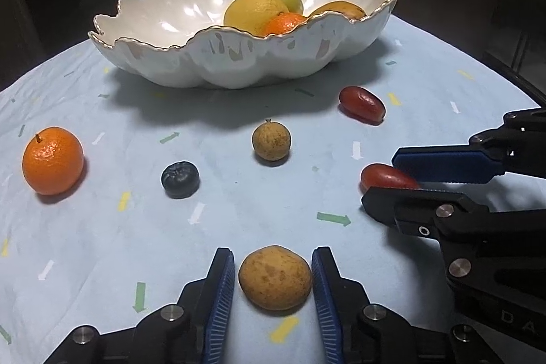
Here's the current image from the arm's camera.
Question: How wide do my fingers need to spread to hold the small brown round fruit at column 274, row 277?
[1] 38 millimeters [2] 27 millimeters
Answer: 2

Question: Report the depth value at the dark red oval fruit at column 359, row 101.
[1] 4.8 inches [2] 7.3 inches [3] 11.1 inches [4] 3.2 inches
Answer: 2

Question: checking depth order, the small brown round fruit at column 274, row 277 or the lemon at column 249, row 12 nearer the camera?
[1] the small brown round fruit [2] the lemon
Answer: 1

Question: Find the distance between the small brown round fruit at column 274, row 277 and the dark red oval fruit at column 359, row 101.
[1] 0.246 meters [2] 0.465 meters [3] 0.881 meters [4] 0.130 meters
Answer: 4

